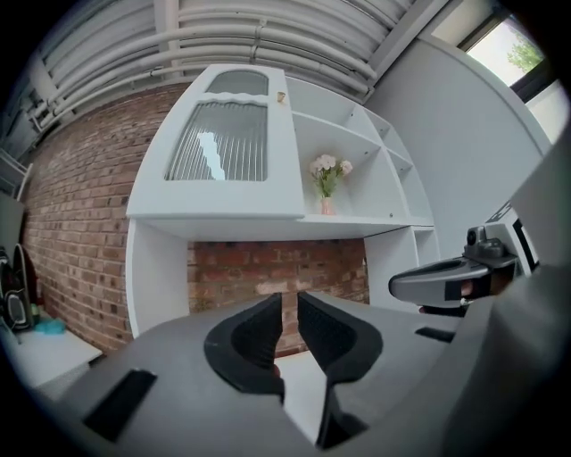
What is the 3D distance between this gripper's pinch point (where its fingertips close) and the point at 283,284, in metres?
0.421

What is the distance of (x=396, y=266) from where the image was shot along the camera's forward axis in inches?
15.76

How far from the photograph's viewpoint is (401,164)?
0.512 m

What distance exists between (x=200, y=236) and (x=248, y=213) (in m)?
0.213

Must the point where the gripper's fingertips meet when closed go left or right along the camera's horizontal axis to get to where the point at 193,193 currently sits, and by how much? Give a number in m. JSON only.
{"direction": "left", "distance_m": 0.150}

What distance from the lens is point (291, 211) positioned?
8.38 inches

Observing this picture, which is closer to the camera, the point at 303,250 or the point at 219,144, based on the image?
the point at 219,144

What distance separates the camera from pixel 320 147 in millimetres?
447

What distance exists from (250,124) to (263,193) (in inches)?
7.03

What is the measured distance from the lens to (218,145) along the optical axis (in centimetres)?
21.8

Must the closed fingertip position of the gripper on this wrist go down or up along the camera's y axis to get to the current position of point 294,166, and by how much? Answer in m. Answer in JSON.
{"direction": "up", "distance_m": 0.165}

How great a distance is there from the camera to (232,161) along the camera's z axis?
216mm

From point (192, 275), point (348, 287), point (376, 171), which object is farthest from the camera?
point (348, 287)

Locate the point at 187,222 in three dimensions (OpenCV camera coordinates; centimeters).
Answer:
(-16.4, -0.7, 19.3)

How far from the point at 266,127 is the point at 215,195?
19.0cm

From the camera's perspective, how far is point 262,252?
501 mm

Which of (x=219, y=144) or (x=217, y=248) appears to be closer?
(x=219, y=144)

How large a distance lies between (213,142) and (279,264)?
0.440 meters

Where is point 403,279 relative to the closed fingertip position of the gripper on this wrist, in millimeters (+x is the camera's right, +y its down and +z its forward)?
(119, 4, 5)

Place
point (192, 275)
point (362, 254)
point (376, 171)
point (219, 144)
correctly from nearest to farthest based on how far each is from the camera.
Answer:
point (219, 144) → point (192, 275) → point (376, 171) → point (362, 254)

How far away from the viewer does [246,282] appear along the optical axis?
0.459 metres

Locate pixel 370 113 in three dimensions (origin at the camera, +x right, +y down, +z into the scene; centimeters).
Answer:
(45.4, -61.6, 53.3)

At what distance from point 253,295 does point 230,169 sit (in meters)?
0.428

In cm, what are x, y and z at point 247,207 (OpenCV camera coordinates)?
(-5.9, -2.9, 19.5)

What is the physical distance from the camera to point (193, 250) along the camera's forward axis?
427mm

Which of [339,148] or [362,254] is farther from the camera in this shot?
[362,254]

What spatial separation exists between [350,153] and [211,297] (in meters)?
0.760
